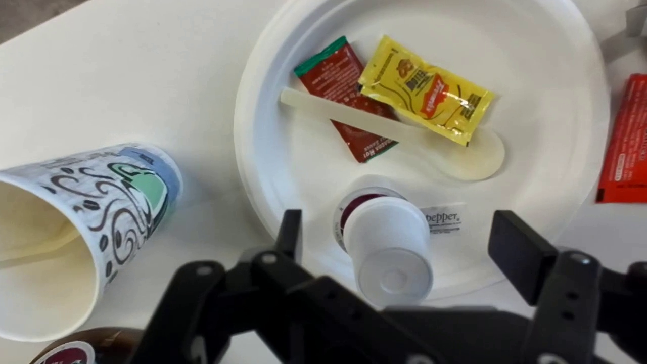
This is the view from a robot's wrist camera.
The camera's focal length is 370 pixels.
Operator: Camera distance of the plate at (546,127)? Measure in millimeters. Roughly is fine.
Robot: 232 millimetres
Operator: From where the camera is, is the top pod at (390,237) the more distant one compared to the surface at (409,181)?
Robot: no
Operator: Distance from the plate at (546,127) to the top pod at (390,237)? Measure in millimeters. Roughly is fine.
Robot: 136 millimetres
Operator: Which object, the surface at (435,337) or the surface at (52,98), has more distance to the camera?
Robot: the surface at (52,98)
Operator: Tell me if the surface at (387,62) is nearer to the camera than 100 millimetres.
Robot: no
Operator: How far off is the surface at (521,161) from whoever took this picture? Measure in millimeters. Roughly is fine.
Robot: 244 millimetres
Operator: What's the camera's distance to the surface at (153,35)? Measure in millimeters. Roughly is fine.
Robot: 239 millimetres
